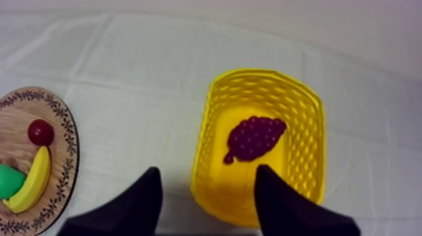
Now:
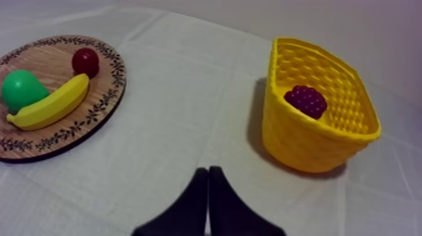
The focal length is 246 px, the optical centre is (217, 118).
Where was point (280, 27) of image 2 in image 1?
[243, 9]
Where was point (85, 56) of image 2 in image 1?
[37, 133]
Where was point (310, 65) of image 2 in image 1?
[266, 87]
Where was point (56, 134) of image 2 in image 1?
[41, 213]
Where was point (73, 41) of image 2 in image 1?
[26, 96]
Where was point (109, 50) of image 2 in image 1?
[58, 104]
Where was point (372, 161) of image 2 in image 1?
[336, 184]
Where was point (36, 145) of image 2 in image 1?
[32, 225]
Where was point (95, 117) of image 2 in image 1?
[63, 193]
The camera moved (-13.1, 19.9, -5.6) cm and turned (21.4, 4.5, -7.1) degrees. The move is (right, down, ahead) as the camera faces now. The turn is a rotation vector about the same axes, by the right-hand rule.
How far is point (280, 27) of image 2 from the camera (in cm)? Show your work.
In image 1: (243, 9)
Lens distortion: too large to triangulate
Depth by eye ≈ 58.2 cm
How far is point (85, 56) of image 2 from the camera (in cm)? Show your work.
In image 1: (37, 133)
Lens distortion: too large to triangulate
Depth by eye ≈ 34.1 cm
